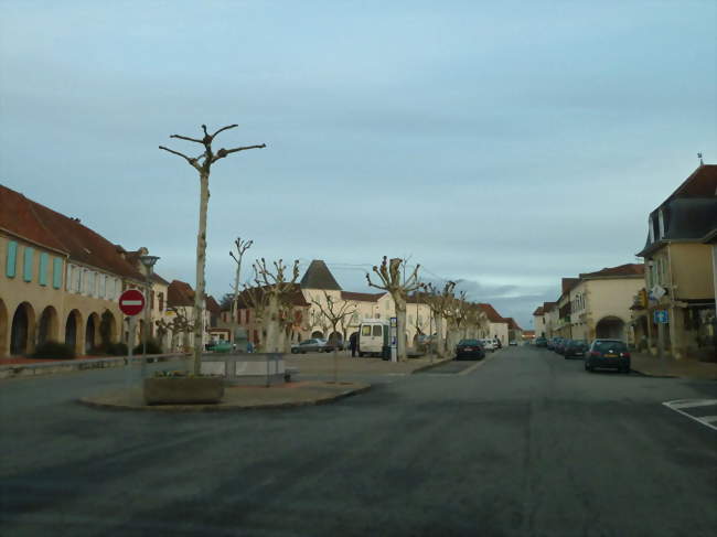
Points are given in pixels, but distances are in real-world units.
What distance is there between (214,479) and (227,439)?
282 cm

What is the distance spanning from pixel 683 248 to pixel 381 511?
4142 centimetres

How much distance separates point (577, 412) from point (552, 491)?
7.68 m

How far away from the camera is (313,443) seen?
31.7 ft

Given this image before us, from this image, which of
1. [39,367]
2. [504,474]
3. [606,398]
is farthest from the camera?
[39,367]

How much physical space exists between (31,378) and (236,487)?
22.0m

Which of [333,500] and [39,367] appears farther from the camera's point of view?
[39,367]

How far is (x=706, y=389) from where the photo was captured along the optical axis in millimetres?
20984

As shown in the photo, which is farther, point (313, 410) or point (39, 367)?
point (39, 367)

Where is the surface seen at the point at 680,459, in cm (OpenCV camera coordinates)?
(401, 238, 875)

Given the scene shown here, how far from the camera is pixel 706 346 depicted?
38219mm

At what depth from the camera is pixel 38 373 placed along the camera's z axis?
29.2 metres

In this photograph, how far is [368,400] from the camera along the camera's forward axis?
16.7 meters

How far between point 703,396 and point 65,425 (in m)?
15.6

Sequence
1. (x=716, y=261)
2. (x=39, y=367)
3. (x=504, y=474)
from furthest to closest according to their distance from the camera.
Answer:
(x=716, y=261) > (x=39, y=367) > (x=504, y=474)

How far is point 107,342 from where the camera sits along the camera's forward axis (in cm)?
4838

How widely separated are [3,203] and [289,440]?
114 ft

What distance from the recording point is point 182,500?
20.5 feet

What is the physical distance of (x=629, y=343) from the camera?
67625mm

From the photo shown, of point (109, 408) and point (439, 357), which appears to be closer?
point (109, 408)

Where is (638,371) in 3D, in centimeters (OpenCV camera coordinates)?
(1238, 454, 3106)

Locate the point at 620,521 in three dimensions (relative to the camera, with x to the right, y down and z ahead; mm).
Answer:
(2134, 2057, 5715)

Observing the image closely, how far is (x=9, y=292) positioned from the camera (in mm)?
35688
